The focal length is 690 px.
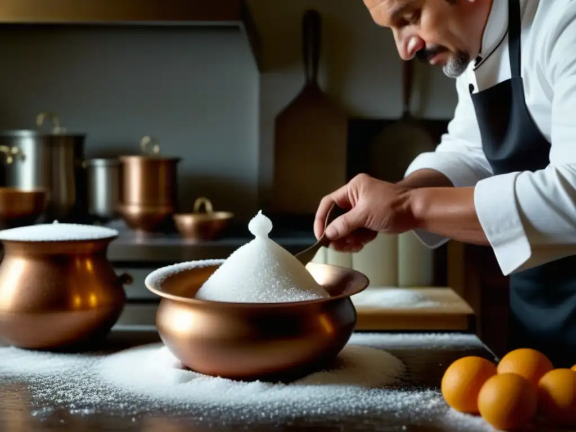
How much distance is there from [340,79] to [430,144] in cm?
42

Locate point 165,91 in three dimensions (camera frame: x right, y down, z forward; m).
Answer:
(-0.48, -0.48, 2.67)

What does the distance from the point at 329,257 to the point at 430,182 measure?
614 millimetres

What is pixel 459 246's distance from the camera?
250cm

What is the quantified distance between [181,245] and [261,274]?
4.08ft

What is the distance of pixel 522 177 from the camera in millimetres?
972

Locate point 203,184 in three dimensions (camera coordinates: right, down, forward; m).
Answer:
(-0.33, -0.12, 2.69)

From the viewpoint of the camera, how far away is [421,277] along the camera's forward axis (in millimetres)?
1938

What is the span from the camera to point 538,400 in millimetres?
757

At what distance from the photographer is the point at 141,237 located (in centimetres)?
226

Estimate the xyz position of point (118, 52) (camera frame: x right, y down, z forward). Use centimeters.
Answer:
(-65, -63, 265)

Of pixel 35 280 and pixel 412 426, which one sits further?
pixel 35 280

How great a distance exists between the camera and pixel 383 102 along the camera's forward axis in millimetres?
2617

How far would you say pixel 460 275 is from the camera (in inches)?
99.3

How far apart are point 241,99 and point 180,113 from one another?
0.24m

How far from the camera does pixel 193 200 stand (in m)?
2.69

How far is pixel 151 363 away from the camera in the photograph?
0.94 meters

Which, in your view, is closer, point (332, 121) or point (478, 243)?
point (478, 243)

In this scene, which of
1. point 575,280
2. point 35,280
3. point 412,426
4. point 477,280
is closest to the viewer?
point 412,426

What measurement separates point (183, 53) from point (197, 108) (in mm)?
216

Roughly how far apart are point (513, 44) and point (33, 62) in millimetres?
2051

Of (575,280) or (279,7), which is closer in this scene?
(575,280)

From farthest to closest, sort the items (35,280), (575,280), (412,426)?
1. (575,280)
2. (35,280)
3. (412,426)
